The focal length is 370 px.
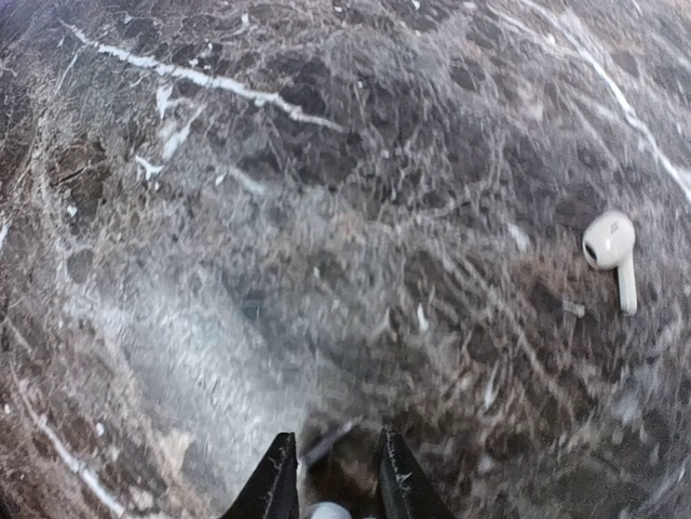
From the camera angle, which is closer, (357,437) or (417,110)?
(357,437)

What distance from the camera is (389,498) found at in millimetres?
78

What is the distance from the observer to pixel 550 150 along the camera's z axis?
112 millimetres

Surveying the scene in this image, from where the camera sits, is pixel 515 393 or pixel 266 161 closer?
pixel 515 393

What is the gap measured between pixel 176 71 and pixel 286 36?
0.055 m

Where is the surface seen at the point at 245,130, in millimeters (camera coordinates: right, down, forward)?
(-34, -49, 132)

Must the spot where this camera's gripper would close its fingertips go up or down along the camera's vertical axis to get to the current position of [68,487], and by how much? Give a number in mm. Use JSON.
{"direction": "down", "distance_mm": 44}

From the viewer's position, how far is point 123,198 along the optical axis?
0.135 metres

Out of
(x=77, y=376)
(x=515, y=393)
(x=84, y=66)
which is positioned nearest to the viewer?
(x=515, y=393)

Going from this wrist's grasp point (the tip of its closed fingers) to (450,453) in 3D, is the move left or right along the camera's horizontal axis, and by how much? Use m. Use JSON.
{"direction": "right", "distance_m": 0.034}

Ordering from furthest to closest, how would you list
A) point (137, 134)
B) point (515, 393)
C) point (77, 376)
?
point (137, 134), point (77, 376), point (515, 393)

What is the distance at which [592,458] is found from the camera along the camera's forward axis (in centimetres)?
8.6

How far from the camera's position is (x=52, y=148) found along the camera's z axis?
0.153m

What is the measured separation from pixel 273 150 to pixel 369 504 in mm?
122

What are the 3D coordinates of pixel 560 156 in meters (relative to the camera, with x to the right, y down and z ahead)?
(0.080, -0.037, 0.111)

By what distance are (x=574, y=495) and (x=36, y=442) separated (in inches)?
8.40

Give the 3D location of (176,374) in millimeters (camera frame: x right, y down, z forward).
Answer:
(-53, 38, 113)

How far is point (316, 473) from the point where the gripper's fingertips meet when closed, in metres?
0.015

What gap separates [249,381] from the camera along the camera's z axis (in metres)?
0.109

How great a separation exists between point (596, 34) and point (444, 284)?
146 millimetres

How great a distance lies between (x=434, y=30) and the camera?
132 millimetres

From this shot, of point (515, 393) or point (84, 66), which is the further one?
point (84, 66)

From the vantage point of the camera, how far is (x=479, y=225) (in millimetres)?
110

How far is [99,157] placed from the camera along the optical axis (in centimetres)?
14.4

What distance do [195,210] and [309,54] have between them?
79 millimetres

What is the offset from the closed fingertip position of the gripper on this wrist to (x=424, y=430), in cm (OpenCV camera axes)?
(2.6, -0.2, 0.4)

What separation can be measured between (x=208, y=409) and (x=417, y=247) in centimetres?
8.4
